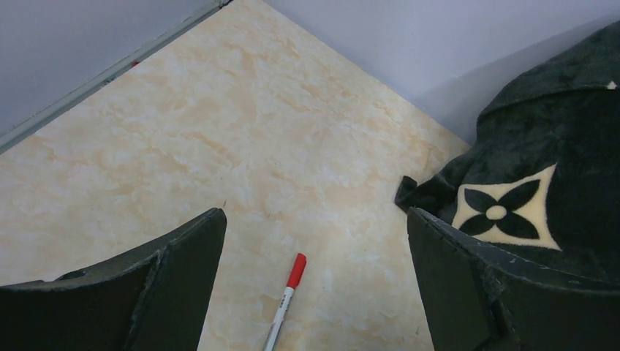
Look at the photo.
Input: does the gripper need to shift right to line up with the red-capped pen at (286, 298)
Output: No.
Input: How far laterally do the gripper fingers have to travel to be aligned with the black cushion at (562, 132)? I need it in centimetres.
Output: From here, 31.2 centimeters to the right.
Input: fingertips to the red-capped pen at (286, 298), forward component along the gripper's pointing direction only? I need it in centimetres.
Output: 4.0 centimeters more.
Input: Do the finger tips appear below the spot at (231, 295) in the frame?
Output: No.
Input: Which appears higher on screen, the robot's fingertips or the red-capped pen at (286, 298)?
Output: The robot's fingertips are higher in the picture.
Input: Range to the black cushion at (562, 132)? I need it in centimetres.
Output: Roughly 39.4 centimeters from the viewpoint.
